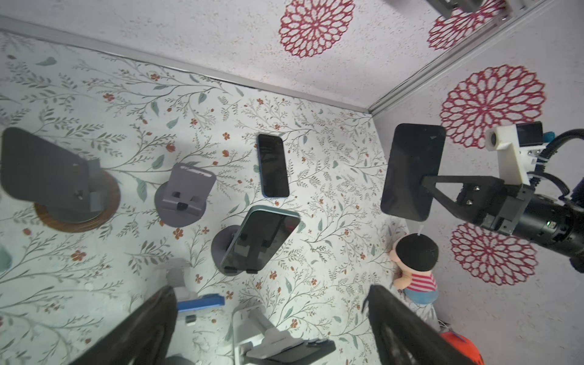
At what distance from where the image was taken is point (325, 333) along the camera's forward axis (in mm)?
433

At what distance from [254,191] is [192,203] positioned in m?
0.150

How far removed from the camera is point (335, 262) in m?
0.502

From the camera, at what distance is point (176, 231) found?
353 mm

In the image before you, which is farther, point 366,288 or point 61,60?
point 366,288

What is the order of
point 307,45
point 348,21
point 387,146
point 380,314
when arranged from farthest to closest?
point 387,146
point 307,45
point 348,21
point 380,314

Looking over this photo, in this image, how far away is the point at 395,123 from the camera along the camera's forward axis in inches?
30.90

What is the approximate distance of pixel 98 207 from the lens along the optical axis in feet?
0.870

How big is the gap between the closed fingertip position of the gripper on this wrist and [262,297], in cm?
33.8

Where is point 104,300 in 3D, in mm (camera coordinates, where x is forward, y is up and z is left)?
(284, -157, 237)

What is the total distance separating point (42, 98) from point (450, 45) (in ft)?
3.165

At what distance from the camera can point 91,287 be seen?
282mm

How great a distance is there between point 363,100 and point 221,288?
77.3cm

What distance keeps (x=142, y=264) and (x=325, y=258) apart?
0.373 m

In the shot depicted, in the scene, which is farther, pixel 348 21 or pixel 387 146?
pixel 387 146

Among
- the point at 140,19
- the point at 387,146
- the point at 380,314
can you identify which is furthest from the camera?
the point at 387,146

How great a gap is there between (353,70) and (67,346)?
807 millimetres

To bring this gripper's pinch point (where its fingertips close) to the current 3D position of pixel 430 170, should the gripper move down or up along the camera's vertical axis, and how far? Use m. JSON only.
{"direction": "up", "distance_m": 0.066}

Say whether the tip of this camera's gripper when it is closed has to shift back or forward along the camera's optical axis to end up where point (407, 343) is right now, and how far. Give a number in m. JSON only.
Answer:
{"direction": "back", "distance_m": 0.021}

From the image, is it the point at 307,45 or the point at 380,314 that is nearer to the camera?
the point at 380,314

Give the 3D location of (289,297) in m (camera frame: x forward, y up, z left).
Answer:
(0.418, -0.222, -0.029)

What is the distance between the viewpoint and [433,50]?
61.3 cm

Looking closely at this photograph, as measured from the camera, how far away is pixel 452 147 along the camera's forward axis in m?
0.643

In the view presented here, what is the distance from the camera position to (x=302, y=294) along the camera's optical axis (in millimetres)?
433

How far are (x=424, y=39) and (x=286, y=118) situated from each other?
43.7 centimetres

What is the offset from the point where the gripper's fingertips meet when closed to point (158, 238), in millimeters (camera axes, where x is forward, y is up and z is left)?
(243, -38, 190)

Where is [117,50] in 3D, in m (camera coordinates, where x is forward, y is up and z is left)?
(0.400, 0.239, 0.307)
